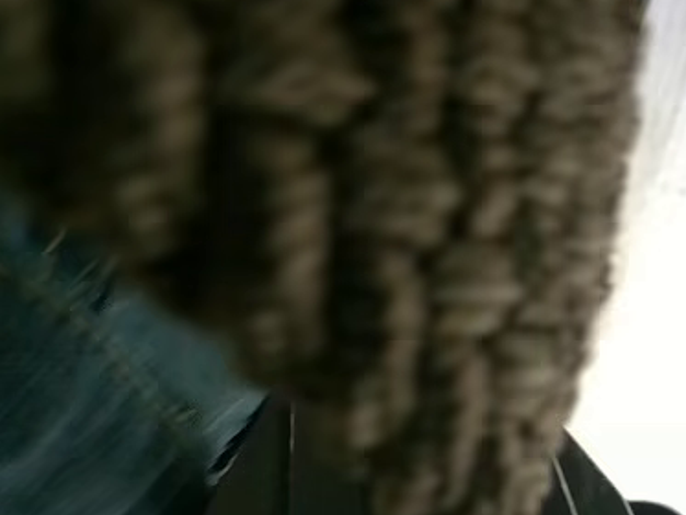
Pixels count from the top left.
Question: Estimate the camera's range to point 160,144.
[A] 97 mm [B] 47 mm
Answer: [B]

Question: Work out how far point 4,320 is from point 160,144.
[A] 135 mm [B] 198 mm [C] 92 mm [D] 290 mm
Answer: [C]

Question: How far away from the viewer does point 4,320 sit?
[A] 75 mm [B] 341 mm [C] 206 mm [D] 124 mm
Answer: [D]

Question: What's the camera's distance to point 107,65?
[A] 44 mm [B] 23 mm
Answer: [A]

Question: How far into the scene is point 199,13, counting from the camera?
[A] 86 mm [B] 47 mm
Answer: [B]

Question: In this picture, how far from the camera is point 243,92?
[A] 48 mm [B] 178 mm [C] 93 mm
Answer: [A]

